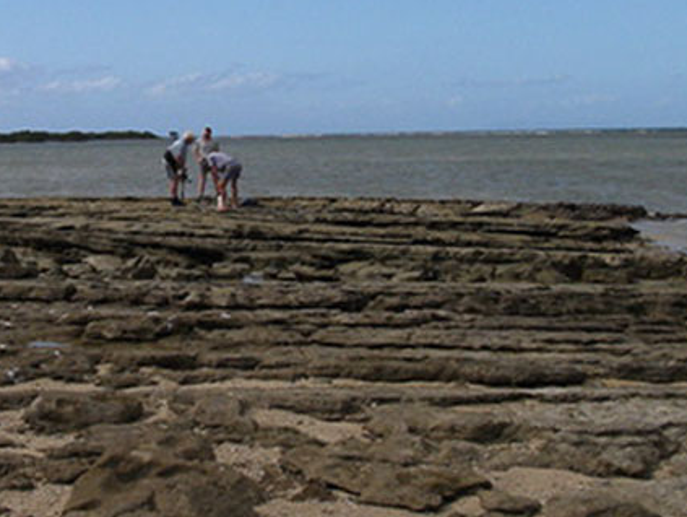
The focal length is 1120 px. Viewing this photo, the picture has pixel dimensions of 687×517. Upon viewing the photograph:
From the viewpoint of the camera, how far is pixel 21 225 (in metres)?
18.6

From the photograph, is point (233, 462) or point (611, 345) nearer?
point (233, 462)

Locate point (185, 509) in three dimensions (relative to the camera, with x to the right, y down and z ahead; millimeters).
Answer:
(-808, 1284, 5771)

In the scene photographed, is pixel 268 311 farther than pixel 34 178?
No

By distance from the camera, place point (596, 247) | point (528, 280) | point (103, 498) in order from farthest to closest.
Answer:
point (596, 247) > point (528, 280) > point (103, 498)

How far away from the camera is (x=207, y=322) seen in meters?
10.5

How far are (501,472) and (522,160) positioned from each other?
63505mm

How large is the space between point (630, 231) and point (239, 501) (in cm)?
1654

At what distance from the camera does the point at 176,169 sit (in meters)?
23.8

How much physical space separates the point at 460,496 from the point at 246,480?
1.21 m

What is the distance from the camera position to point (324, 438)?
7.47m

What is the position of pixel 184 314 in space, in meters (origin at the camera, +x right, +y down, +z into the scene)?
(-1.53, 0.54, 10.75)

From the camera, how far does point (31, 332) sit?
10.1 m

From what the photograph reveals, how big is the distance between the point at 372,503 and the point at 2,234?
1292 centimetres

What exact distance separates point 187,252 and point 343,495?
34.0 feet

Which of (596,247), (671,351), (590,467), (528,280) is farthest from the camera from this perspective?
(596,247)

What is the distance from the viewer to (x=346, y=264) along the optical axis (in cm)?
1564

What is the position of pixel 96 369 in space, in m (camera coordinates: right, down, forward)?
(-1.98, 0.90, 8.93)

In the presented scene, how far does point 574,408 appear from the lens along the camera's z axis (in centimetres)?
819

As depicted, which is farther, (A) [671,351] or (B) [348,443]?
(A) [671,351]

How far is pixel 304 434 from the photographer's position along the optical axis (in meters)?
7.40

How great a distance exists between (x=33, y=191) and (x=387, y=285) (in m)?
30.7

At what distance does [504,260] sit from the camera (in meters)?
15.5
